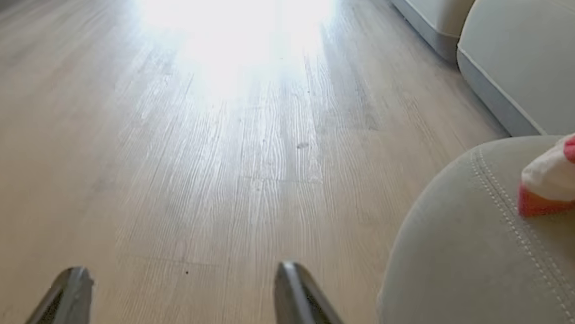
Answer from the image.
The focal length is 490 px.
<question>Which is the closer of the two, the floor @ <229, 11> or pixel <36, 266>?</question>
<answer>I'd say pixel <36, 266>.</answer>
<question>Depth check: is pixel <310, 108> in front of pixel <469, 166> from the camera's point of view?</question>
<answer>Nope</answer>
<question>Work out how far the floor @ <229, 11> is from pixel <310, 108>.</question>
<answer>The distance is about 43.8 in.</answer>
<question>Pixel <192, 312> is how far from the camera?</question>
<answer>Somewhere near 28.5 in.</answer>
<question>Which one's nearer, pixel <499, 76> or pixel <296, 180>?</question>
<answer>Pixel <296, 180> sits closer.</answer>
